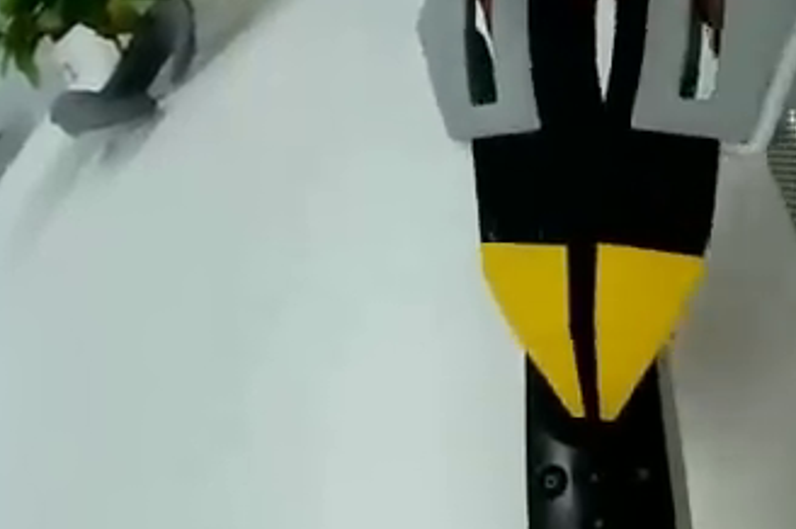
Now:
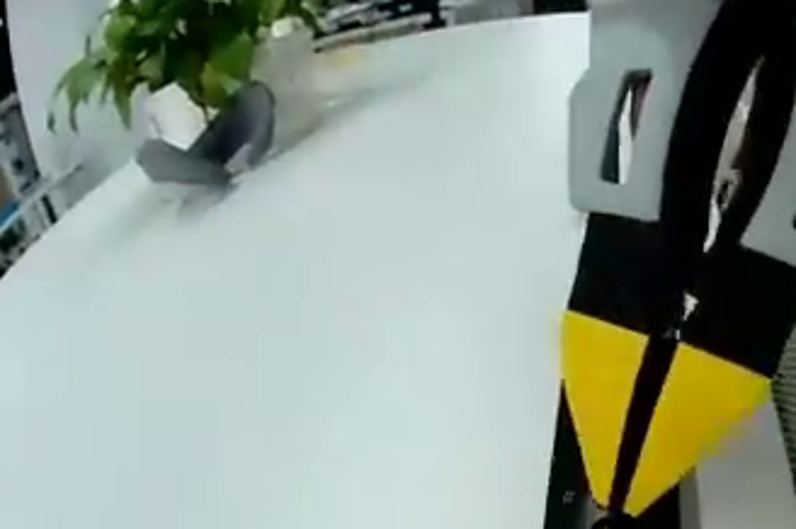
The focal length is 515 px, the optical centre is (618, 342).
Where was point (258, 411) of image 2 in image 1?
[247, 391]
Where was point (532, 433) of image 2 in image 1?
hidden
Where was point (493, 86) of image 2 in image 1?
out of view
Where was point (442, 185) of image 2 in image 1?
[401, 68]
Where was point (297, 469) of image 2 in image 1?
[312, 457]
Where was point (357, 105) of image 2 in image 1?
out of view
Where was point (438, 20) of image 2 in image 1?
out of view
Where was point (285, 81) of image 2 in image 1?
out of view
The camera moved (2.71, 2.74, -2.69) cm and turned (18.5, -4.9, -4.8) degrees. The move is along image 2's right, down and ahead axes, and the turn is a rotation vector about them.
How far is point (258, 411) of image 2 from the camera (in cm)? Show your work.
In image 1: (247, 391)
Lens distortion: too large to triangulate
Estimated depth ≈ 18.1 cm
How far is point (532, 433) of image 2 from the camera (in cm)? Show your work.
In image 1: hidden, so can't triangulate
Estimated depth ≈ 17.5 cm
